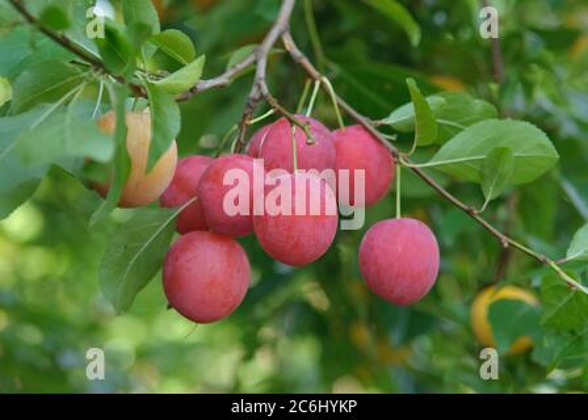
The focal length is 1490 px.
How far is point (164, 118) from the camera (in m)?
0.53
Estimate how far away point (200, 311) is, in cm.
57.5
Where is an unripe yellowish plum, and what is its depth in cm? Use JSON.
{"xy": [138, 158], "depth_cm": 54.4}
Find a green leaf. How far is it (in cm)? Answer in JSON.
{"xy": [118, 154], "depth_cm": 50.5}
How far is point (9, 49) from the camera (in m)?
0.57
